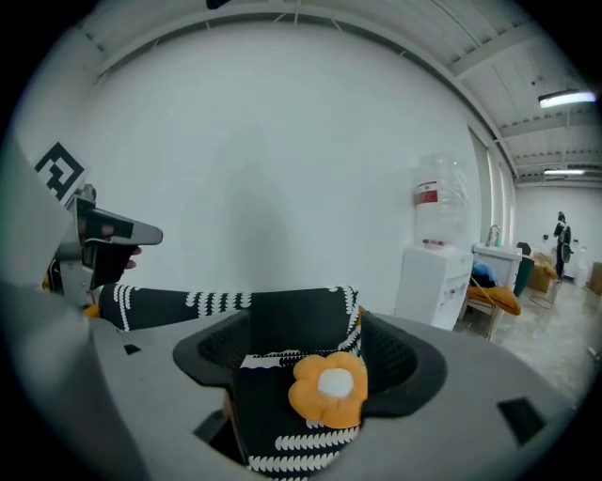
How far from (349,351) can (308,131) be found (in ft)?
3.505

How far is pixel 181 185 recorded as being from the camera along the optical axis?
50.7 cm

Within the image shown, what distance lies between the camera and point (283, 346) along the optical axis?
55.6cm

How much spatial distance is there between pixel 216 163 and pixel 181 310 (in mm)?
690

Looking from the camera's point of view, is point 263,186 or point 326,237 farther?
point 326,237

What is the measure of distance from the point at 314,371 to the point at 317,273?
414 millimetres

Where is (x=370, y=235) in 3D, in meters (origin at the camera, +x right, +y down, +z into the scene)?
(0.329, -0.035, 0.697)

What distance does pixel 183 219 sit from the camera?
53.0 centimetres

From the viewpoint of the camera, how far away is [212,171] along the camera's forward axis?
528mm

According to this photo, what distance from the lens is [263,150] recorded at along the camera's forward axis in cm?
55.7

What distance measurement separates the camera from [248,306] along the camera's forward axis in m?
0.560

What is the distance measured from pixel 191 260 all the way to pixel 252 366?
22.05 inches

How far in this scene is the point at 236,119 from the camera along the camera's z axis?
51.0 centimetres

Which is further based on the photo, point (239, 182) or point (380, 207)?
point (380, 207)

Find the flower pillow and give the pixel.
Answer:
(325, 385)

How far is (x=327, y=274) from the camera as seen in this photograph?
681mm

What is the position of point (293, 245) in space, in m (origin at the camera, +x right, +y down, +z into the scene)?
(-0.059, 0.017, 0.634)
